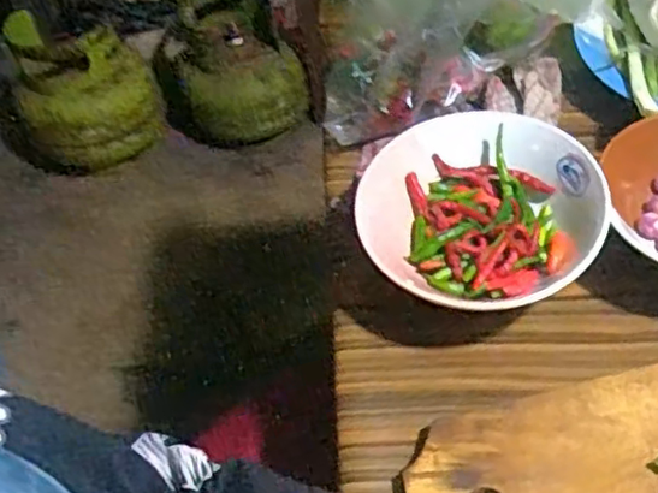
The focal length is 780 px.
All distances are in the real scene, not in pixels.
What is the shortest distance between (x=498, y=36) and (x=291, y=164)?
114.0 centimetres

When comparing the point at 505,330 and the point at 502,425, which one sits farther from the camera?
the point at 505,330

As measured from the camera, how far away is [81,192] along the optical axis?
1.725m

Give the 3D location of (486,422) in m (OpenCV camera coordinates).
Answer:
(0.094, 0.104, 0.455)

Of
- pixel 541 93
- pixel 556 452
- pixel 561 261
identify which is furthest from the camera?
pixel 541 93

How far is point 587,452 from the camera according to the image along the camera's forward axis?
1.414 feet

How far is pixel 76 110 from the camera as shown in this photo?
161.0cm

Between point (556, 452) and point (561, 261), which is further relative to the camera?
point (561, 261)

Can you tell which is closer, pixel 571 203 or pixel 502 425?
pixel 502 425

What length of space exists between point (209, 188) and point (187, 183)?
4.9 cm

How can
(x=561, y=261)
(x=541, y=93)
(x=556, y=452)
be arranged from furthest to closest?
(x=541, y=93), (x=561, y=261), (x=556, y=452)

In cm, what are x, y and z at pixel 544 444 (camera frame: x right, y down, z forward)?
(12.5, 11.4, 43.8)

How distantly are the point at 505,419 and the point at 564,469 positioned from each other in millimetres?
45

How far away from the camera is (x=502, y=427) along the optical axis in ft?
1.478

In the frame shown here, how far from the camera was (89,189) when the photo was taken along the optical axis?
1.729m

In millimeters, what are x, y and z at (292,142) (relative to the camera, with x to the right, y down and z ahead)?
(-68, -226, 1721)

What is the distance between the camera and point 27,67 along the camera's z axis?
5.156ft

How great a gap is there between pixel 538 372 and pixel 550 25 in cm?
31.6

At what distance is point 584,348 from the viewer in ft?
1.604

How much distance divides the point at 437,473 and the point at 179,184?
1.359m

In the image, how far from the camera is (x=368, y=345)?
51.3 cm

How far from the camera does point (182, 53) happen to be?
1689 millimetres

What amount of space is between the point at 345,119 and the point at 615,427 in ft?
1.020
